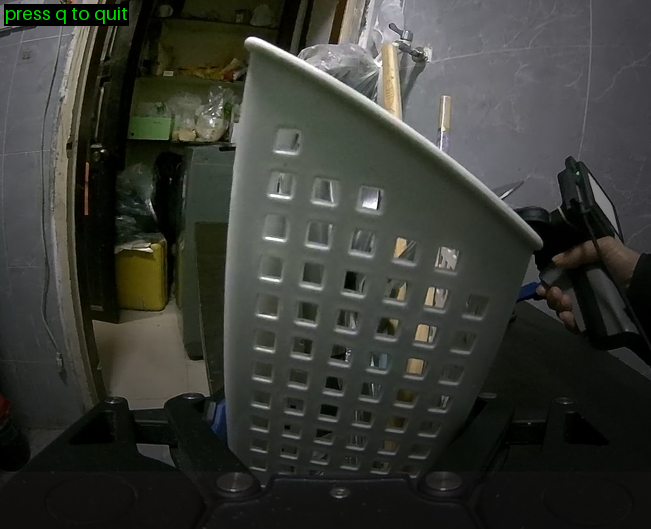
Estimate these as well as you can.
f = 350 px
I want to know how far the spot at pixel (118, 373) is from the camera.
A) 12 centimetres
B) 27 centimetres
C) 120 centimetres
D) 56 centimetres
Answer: C
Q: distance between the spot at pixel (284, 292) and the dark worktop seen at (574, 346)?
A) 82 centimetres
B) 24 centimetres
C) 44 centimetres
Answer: C
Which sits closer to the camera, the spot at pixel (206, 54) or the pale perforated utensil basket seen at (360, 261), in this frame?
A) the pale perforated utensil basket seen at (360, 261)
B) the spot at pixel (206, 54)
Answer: A
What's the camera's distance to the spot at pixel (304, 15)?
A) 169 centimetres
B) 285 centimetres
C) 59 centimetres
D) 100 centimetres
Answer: A
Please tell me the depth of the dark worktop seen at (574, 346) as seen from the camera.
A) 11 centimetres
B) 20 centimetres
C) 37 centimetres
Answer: C
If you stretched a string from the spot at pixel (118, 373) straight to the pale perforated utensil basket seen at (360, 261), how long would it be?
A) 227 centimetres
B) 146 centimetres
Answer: B
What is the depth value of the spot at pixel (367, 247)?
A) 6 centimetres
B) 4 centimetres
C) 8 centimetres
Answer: C
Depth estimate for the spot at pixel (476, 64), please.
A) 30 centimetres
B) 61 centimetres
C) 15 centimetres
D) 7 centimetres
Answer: B
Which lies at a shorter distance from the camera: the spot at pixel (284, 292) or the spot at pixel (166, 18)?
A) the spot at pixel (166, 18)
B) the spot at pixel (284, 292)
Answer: B
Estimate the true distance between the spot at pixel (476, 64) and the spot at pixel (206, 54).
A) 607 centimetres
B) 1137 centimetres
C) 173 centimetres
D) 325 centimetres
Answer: C
